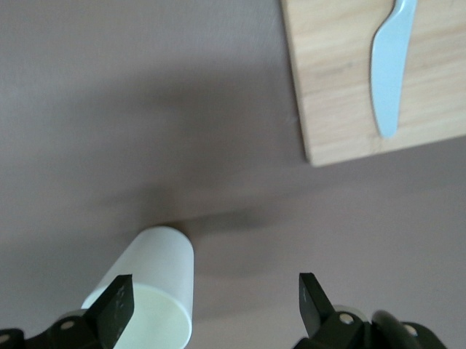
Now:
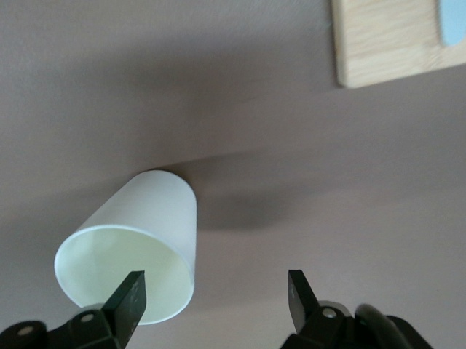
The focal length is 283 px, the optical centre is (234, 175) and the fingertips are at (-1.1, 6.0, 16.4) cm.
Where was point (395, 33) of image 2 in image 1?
[344, 129]
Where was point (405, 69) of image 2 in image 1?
[356, 153]
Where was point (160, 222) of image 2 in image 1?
[164, 276]
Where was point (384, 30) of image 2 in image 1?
[336, 127]
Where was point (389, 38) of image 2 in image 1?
[341, 131]
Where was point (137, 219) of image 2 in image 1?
[147, 276]
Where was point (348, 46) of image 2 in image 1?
[310, 137]
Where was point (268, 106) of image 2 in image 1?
[252, 176]
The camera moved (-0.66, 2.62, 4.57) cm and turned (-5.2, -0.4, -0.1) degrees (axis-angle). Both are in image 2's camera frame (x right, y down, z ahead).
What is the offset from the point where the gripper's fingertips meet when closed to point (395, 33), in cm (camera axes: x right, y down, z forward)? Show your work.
Same point in image 1: (344, 129)
Lens distortion: small
Without the rotation = (344, 129) rotated by (5.2, 0.4, 0.1) degrees = (349, 102)
Parallax in y = 102 − 33 = 69 px
Pixels from centre = 102 − 175 = -73 px
Depth = (focal length × move down − pixels from centre × move ahead) / parallax = (283 × 2.62 − (-73) × 4.57) / 69 = (741.46 − (-333.61)) / 69 = 1075.07 / 69 = 15.6 cm
Right of the camera = (x − centre x) × depth / focal length = (395 − 234) × 15.6 / 283 = 8.9 cm
Down from the camera = (y − centre y) × depth / focal length = (33 − 175) × 15.6 / 283 = -7.8 cm
Offset = (right, down, depth) − fingertips = (8.9, -7.8, 15.6) − (-1.1, 6.0, 16.4) = (10.0, -13.8, -0.8) cm
Would closing now pinch that exact spot? no
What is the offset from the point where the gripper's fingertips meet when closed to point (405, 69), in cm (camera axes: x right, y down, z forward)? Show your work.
Same point in image 1: (356, 153)
Lens distortion: small
Without the rotation = (356, 153) rotated by (5.2, 0.4, 0.1) degrees = (360, 127)
Parallax in y = 127 − 69 = 58 px
Pixels from centre = 127 − 175 = -48 px
Depth = (focal length × move down − pixels from centre × move ahead) / parallax = (283 × 2.62 − (-48) × 4.57) / 58 = (741.46 − (-219.36)) / 58 = 960.82 / 58 = 16.6 cm
Right of the camera ≈ 10.2 cm
Down from the camera ≈ -6.3 cm
Offset = (right, down, depth) − fingertips = (10.2, -6.3, 16.6) − (-1.1, 6.0, 16.4) = (11.3, -12.3, 0.2) cm
Would closing now pinch that exact spot? no
